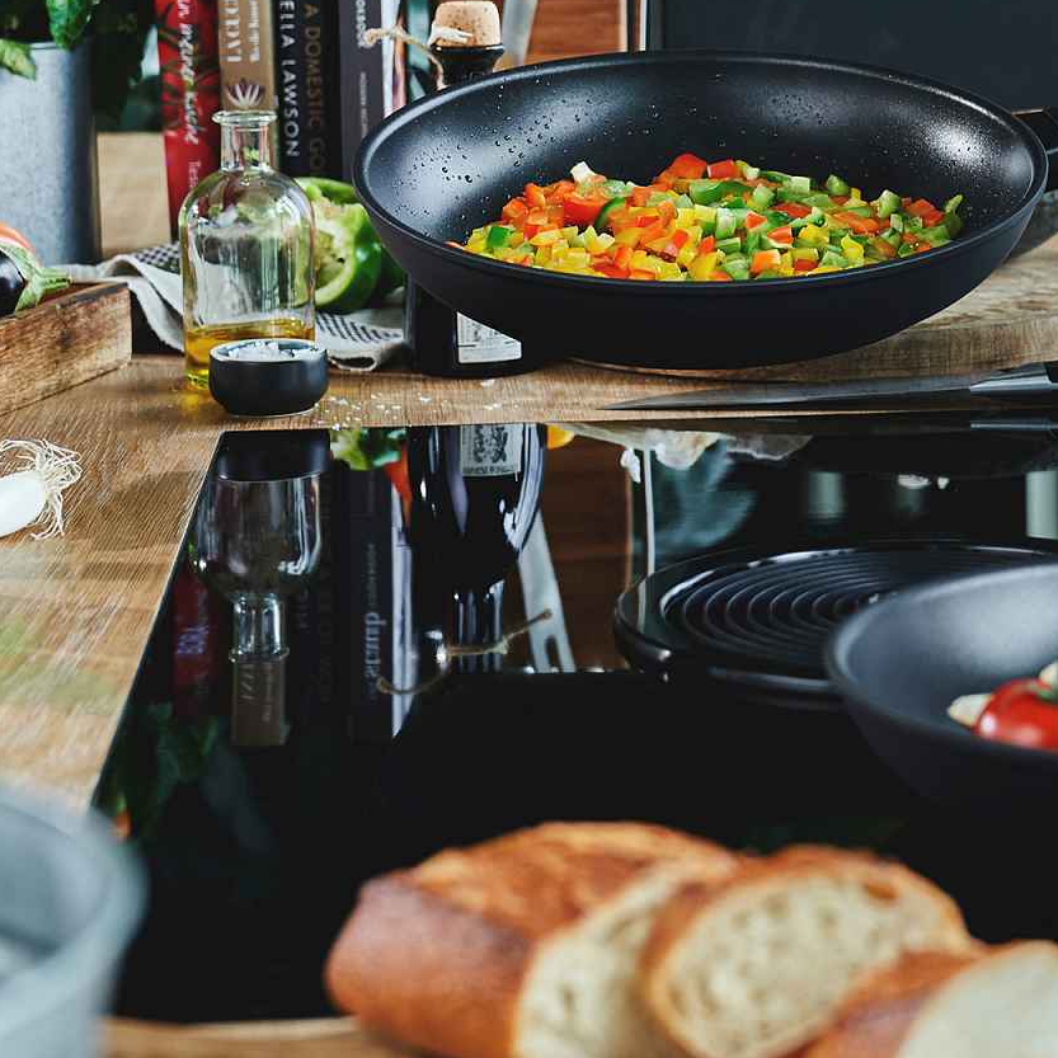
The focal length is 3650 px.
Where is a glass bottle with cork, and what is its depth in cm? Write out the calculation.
Location: (245, 248)
Endpoints: (207, 386), (259, 108)
Apparent size = √((259 - 207)² + (386 - 108)²) = 283 px
Real size ≈ 14.6 cm
Depth = focal length · real size / apparent size = 3650 · 14.6 / 283 = 188.3 cm
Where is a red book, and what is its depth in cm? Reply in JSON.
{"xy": [184, 17], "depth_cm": 214.5}
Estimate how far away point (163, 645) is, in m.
1.514
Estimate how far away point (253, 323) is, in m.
1.886
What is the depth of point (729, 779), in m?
1.382
